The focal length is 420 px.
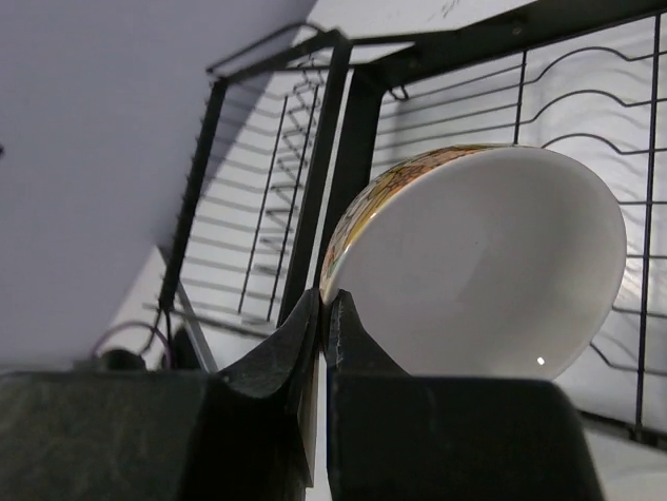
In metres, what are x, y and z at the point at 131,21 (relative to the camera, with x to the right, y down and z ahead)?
(-0.268, -0.303, 0.548)

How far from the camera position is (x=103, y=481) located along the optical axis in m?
0.029

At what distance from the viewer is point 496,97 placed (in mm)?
361

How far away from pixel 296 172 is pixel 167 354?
346 millimetres

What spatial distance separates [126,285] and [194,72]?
1.337 feet

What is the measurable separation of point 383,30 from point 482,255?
0.405 m

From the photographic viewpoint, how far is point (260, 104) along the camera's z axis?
0.643 meters

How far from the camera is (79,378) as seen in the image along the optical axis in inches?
1.35

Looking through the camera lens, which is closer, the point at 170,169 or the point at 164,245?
the point at 170,169

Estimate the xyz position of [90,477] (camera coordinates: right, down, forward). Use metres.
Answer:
(-0.017, 0.016, 0.030)

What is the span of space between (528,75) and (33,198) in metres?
0.669

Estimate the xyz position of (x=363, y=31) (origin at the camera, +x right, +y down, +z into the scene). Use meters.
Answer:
(0.037, -0.278, 0.519)

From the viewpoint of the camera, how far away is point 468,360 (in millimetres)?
184

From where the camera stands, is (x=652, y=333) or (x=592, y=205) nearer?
(x=592, y=205)

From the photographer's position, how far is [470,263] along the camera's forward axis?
0.635 feet

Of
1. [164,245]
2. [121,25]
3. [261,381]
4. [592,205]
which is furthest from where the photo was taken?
[164,245]

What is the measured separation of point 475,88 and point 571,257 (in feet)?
0.850

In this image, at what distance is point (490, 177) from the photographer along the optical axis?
16.2 centimetres

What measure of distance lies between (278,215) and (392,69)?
0.777 ft

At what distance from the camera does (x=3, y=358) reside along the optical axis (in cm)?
73.2

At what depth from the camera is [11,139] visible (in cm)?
55.8

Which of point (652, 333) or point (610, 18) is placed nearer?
point (652, 333)

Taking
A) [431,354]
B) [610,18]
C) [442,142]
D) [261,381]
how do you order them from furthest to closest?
[442,142], [610,18], [431,354], [261,381]
